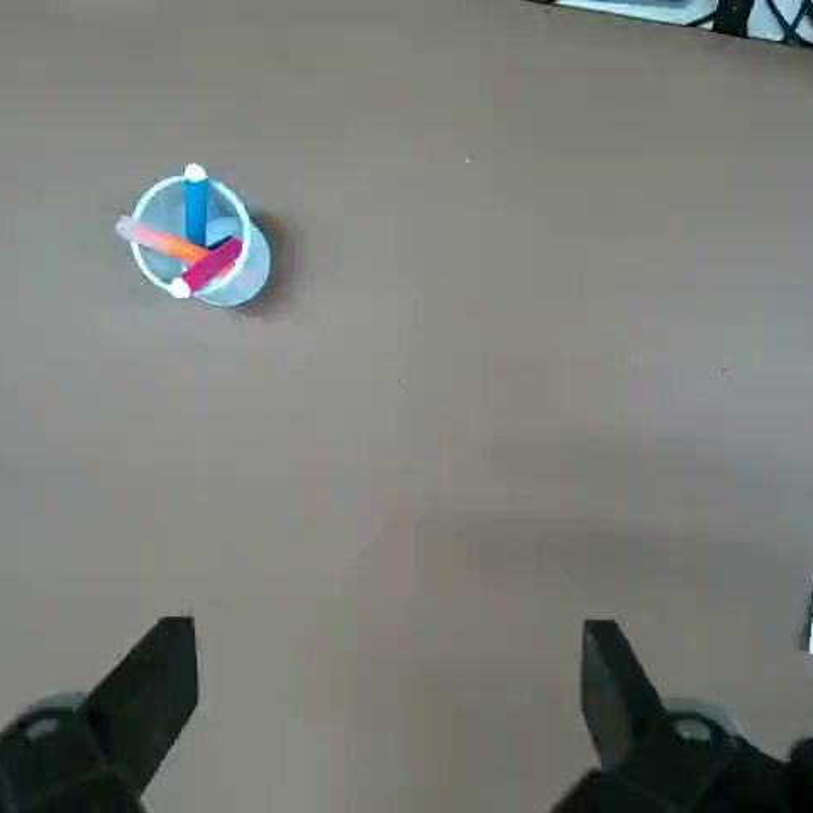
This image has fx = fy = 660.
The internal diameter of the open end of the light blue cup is 8 centimetres.
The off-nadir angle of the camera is 3°.
